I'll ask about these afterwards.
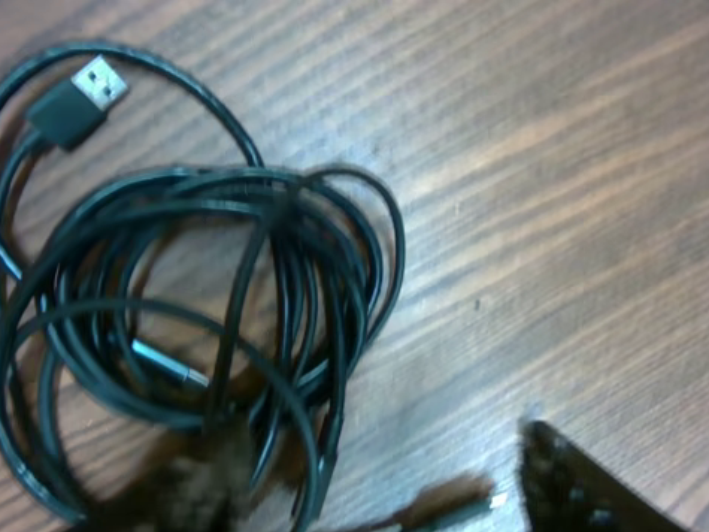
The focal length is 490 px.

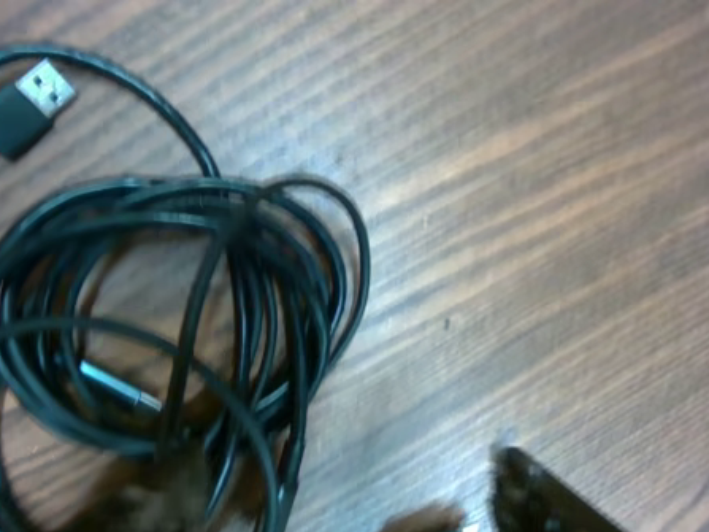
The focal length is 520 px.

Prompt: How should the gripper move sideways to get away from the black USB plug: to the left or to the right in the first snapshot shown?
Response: right

